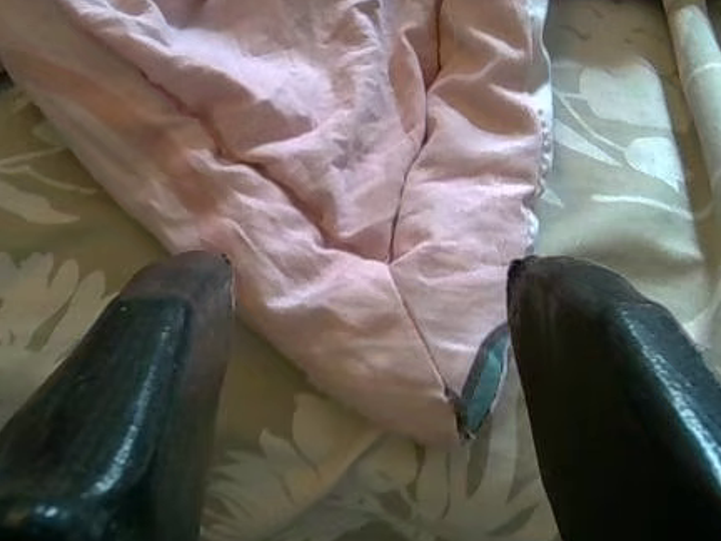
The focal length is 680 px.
How far is it from pixel (559,176) over to pixel (399,201), in mm? No need to be exact.
71 millimeters
Taking depth into account, what's the distance between pixel (665,184) and pixel (35,60), in mm? No need to be exact.
243 millimeters
How much more depth does pixel (720,293) have than pixel (214,288), in mm? No need to be exact.
150 millimeters
Pixel (665,184) — depth, in mm? No need to be exact.
263 millimeters
what is distance of pixel (35,60) to the camera
Use mm. No need to be exact.
235 millimeters
Depth of pixel (399,201) from the viewer, in mm? No need to be exact.
238 millimeters
How far is pixel (559,176) from me, looking through this camera, in mm? No need to be exact.
264 millimeters
